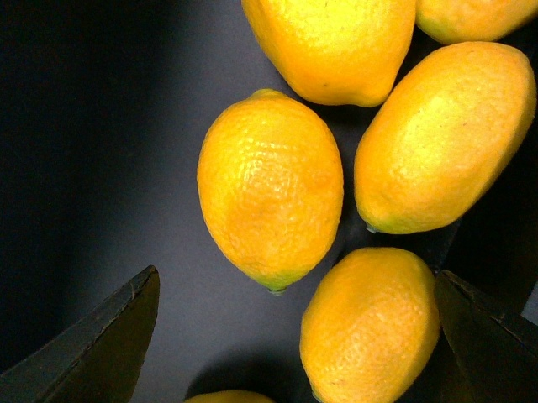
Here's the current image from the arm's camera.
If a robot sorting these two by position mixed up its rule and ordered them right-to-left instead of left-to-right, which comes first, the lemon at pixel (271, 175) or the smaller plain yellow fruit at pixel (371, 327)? The smaller plain yellow fruit.
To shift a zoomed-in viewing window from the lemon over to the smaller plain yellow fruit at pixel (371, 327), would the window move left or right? Right.
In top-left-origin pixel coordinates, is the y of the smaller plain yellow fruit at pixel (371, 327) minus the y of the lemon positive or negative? Positive.
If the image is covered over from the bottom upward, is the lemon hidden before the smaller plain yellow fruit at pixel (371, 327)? No.
